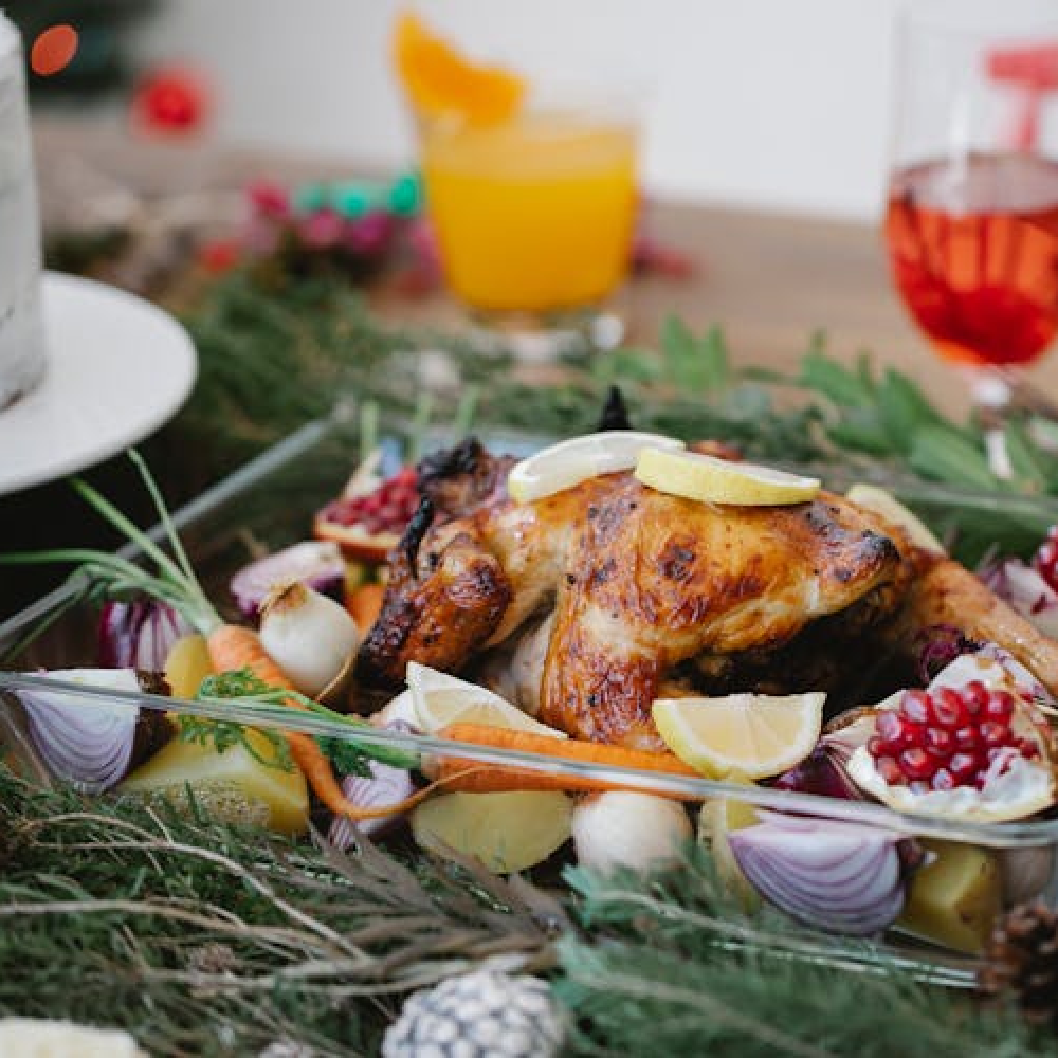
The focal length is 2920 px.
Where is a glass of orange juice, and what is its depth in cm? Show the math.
Pixel: (536, 212)
Opposite edges: (532, 92), (544, 345)
Span in the image = √((544 - 532)² + (345 - 92)²) = 253 px
Physical span ≈ 11.4 cm
Depth = focal length · physical span / span in the image = 2920 · 11.4 / 253 = 131.6 cm
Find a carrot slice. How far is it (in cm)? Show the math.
Pixel: (549, 750)
Opposite edges: (428, 760), (699, 773)
Span in the image = √((699 - 428)² + (773 - 760)²) = 271 px
Physical span ≈ 7.2 cm
Depth = focal length · physical span / span in the image = 2920 · 7.2 / 271 = 77.6 cm
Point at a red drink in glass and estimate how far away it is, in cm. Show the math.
Pixel: (991, 252)
Opposite edges: (984, 155), (997, 365)
Span in the image = √((997 - 984)² + (365 - 155)²) = 210 px
Physical span ≈ 7.9 cm
Depth = focal length · physical span / span in the image = 2920 · 7.9 / 210 = 109.8 cm
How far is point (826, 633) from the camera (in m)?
0.839
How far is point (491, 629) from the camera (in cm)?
84.9
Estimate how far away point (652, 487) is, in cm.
83.7
